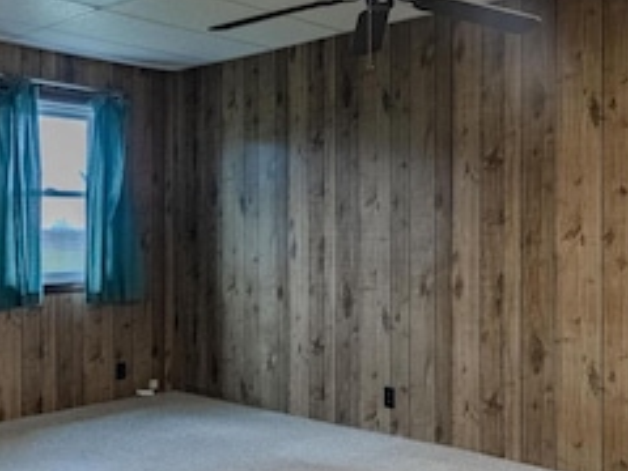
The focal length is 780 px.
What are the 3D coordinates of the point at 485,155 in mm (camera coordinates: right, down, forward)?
(946, -434, 4180)

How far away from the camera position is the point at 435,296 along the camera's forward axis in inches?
173

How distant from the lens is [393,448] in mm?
4343

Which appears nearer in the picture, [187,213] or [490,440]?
[490,440]

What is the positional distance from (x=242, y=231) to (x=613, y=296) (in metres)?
2.75

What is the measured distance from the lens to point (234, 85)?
5.63m

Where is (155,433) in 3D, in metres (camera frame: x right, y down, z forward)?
(-0.94, 1.20, 4.79)

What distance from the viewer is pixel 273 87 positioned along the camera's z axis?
5357 mm

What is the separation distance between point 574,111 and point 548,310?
1.02 meters

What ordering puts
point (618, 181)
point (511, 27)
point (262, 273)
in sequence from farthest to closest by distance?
point (262, 273) > point (618, 181) > point (511, 27)

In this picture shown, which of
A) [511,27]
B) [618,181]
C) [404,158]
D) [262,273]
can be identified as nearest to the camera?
[511,27]

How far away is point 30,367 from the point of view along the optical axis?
5.36 m

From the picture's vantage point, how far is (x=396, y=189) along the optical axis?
4.61 metres

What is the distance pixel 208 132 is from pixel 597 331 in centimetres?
327

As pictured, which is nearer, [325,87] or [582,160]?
[582,160]

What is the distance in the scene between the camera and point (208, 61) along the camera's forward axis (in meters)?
5.72

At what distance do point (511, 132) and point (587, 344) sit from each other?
117cm

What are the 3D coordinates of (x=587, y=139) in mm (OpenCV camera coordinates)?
(1368, -474, 3772)

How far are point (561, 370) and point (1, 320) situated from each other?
356cm

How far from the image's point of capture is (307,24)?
15.2 ft

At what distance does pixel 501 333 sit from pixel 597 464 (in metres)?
0.82

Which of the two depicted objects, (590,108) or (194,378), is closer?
(590,108)

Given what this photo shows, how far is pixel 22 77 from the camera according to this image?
528 centimetres
